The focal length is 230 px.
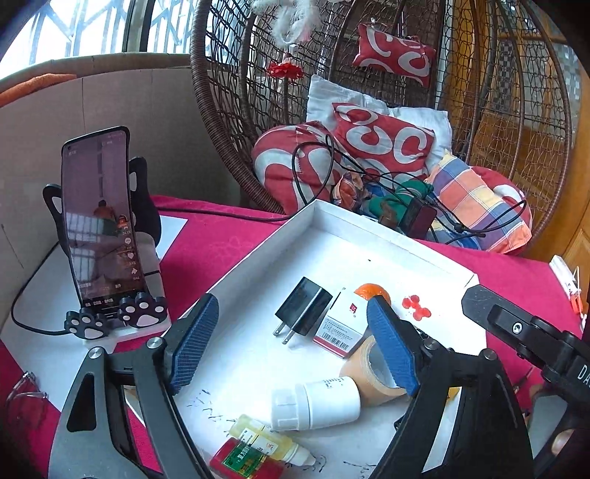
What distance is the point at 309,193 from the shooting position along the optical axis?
0.333m

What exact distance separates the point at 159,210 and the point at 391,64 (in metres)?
0.852

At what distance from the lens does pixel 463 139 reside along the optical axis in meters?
0.615

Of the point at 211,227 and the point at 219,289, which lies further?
the point at 211,227

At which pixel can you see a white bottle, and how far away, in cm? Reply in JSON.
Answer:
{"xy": [317, 404], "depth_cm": 11.6}

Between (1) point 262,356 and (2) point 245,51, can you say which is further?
(2) point 245,51

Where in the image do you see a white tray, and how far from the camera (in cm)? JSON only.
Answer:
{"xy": [387, 232], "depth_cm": 27.2}

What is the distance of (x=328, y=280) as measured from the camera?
24.6cm

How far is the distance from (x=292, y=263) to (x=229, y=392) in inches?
6.19

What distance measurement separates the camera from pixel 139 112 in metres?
0.328

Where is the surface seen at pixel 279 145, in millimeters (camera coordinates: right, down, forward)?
(-20, -158, 351)

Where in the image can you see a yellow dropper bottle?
(265,440)

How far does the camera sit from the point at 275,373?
0.160m

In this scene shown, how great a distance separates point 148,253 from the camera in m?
0.194

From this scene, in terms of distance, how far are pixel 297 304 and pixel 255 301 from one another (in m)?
0.050

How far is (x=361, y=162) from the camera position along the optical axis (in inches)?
24.69

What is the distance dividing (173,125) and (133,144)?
5.67 inches

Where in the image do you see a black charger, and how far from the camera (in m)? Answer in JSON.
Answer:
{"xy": [302, 311], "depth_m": 0.178}

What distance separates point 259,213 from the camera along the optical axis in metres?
0.323

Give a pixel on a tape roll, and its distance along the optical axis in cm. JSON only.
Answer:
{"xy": [368, 372], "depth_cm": 12.3}

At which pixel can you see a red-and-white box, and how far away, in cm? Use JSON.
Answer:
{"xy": [339, 328], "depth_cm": 15.4}

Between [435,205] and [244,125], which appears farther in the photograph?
[435,205]

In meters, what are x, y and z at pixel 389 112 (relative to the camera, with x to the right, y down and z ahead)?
(0.377, -0.496, 0.712)
